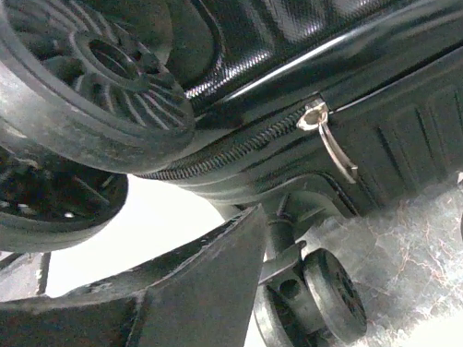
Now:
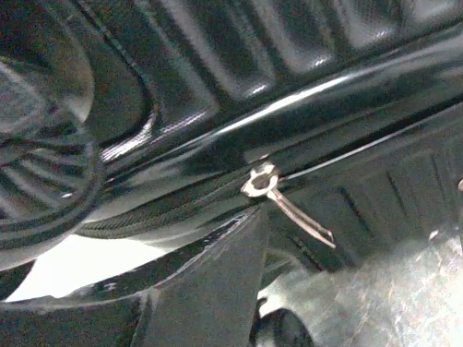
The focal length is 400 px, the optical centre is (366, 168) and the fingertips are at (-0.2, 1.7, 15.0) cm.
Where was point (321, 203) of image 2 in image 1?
[358, 141]
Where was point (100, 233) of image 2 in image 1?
[173, 174]
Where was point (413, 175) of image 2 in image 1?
[438, 113]
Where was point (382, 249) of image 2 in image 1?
[412, 193]
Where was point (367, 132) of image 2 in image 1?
[400, 68]
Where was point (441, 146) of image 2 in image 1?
[462, 81]
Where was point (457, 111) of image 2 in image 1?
out of view
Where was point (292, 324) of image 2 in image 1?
[333, 263]
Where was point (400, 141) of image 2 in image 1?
[426, 77]
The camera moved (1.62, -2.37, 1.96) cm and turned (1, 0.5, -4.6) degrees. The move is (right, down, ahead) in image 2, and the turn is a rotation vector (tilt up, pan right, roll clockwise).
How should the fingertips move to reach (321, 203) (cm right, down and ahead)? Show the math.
Match in image 1: (358, 141)
Lens distortion: small
With the camera's turn undone = (358, 141) rotated by (-1, -0.5, 4.6) degrees = (356, 147)
Shift in y = 147 - 203 = -56 px
Pixels from centre = 147 - 168 = -21 px
Depth = (focal length × move down - pixels from centre × move ahead) / shift = (400 × (-2.37) - (-21) × 1.96) / (-56) = (-948 - (-41.16)) / (-56) = -906.84 / (-56) = 16.2 cm
Right of the camera = (x - centre x) × depth / focal length = (321 - 366) × 16.2 / 400 = -1.8 cm
Down from the camera = (y - centre y) × depth / focal length = (203 - 168) × 16.2 / 400 = 1.4 cm
Offset = (right, down, depth) - fingertips = (-1.8, 1.4, 16.2) - (-0.2, 1.7, 15.0) = (-1.6, -0.3, 1.2) cm
Between the fingers? maybe
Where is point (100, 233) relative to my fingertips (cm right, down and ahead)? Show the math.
Match in image 1: (173, 174)
Lens distortion: small
With the camera's turn undone = (173, 174) rotated by (-1, -0.5, 4.6) degrees = (169, 165)
Shift in x = 169 - 100 = 69 px
Pixels from centre = 169 - 366 = -197 px
Depth = (focal length × move right - pixels from centre × move ahead) / shift = (400 × 1.62 - (-197) × 1.96) / 69 = (648 - (-386.12)) / 69 = 1034.12 / 69 = 15.0 cm
Right of the camera = (x - centre x) × depth / focal length = (100 - 366) × 15.0 / 400 = -10.0 cm
Down from the camera = (y - centre y) × depth / focal length = (233 - 168) × 15.0 / 400 = 2.4 cm
Offset = (right, down, depth) - fingertips = (-10.0, 2.4, 15.0) - (-0.2, 1.7, 15.0) = (-9.8, 0.7, 0.0) cm
Between the fingers? no
